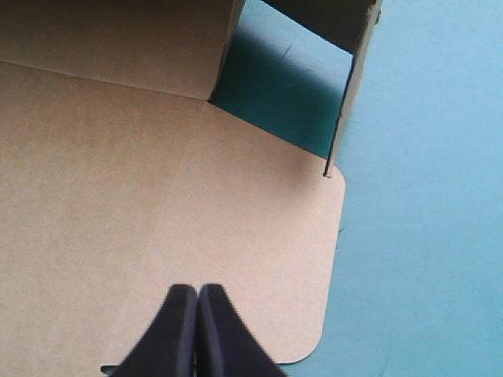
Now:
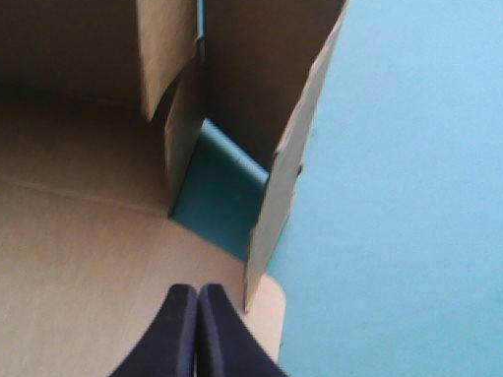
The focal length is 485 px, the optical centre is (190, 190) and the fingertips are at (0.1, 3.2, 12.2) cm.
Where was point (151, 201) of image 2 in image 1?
[191, 84]
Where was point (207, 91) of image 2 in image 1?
out of view
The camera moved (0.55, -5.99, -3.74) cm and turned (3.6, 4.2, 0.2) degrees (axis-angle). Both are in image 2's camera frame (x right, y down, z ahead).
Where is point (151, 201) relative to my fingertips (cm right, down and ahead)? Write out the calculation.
Same point in image 1: (191, 84)
Lens distortion: small
Corrected for the turn = (191, 84) rotated by (-3.6, -4.2, -0.2) degrees = (155, 115)
Parallax in y = 115 - 201 = -86 px
Pixels from centre = 115 - 190 = -75 px
Depth = (focal length * move down - pixels from centre * move ahead) / parallax = (485 * (-5.99) - (-75) * (-3.74)) / (-86) = (-2905.15 - 280.5) / (-86) = -3185.65 / (-86) = 37.0 cm
Right of the camera = (x - centre x) * depth / focal length = (151 - 190) * 37.0 / 485 = -3.0 cm
Down from the camera = (y - centre y) * depth / focal length = (201 - 190) * 37.0 / 485 = 0.8 cm
From the fingertips = (right, down, depth) - fingertips = (-3.0, 0.8, 37.0) - (0.1, 3.2, 12.2) = (-3.1, -2.4, 24.8) cm
Between the fingers? no
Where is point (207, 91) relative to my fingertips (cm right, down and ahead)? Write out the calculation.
Same point in image 1: out of view, so can't triangulate
Estimated depth ~ 36.9 cm
Right of the camera = (x - centre x) * depth / focal length = (207 - 190) * 36.9 / 485 = 1.3 cm
Down from the camera = (y - centre y) * depth / focal length = (91 - 190) * 36.9 / 485 = -7.5 cm
From the fingertips = (right, down, depth) - fingertips = (1.3, -7.5, 36.9) - (0.1, 3.2, 12.2) = (1.2, -10.7, 24.7) cm
Between the fingers? no
